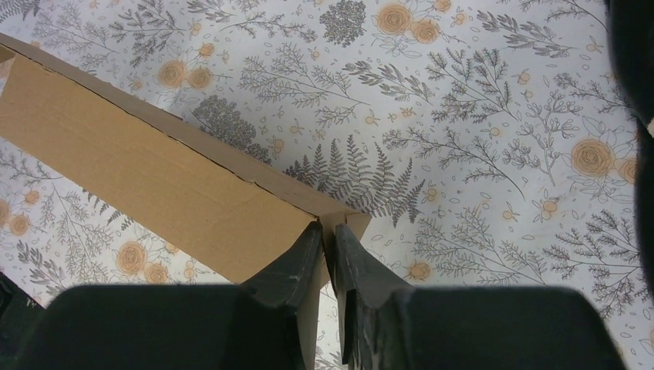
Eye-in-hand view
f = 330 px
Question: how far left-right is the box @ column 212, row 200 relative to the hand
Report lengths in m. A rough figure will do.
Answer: Something like 0.07 meters to the left.

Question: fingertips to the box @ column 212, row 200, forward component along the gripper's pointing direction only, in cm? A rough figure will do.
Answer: The box @ column 212, row 200 is 4 centimeters ahead.

